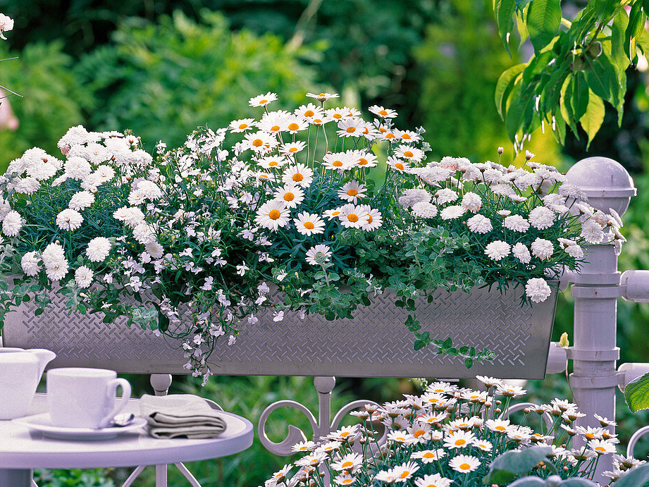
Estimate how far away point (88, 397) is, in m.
2.836
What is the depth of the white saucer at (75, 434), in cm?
282.1
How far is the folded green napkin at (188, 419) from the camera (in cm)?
286.4
